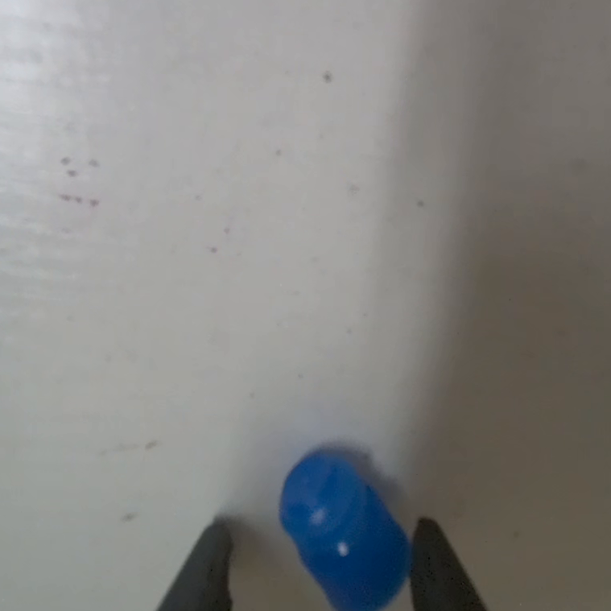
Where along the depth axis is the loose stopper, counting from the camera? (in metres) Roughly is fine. around 0.08 metres
